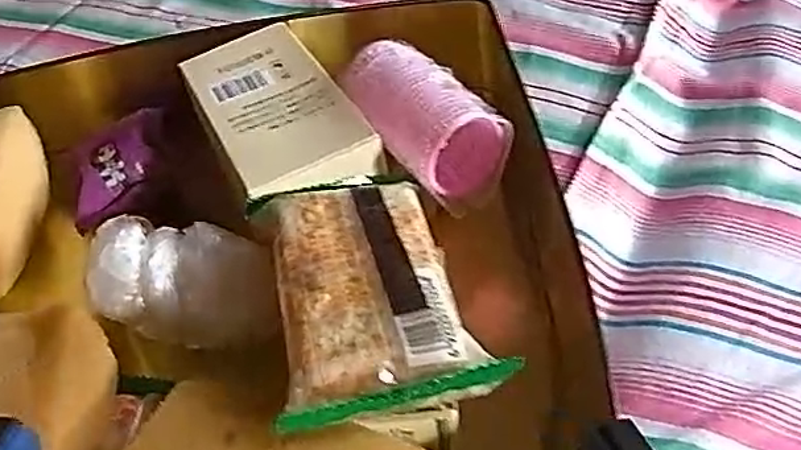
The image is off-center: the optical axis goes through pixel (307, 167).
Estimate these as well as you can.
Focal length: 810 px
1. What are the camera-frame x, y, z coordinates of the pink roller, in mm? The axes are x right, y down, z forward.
(43, -29, 275)
